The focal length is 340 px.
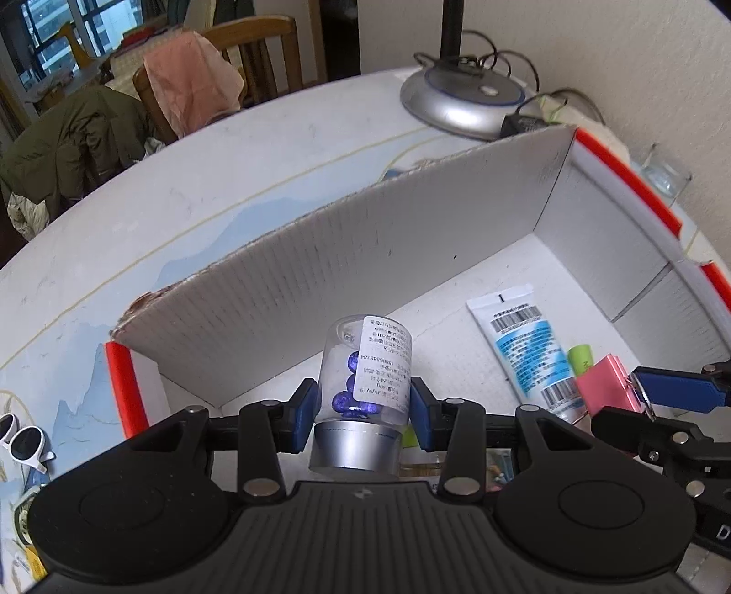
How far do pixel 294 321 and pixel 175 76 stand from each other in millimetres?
881

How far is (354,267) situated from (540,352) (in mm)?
124

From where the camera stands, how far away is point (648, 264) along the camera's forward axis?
164 mm

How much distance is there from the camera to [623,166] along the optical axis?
0.495 feet

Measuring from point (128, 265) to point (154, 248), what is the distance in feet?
0.10

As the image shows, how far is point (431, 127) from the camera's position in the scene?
1.136 feet

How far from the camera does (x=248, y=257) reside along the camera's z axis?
12.8 cm

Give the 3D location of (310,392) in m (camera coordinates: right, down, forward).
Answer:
(-0.020, 0.034, 0.128)

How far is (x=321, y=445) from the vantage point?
0.12 meters

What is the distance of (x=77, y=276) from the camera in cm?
26.8

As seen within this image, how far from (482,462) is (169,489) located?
0.219ft

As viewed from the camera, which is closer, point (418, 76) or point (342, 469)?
point (342, 469)

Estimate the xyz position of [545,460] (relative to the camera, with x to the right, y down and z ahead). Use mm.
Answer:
(40, 34, 62)

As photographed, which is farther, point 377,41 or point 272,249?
point 377,41

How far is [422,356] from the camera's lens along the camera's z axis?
216 millimetres

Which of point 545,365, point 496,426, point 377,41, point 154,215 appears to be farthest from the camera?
point 377,41

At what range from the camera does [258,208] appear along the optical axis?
29.1cm

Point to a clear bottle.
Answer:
(366,366)
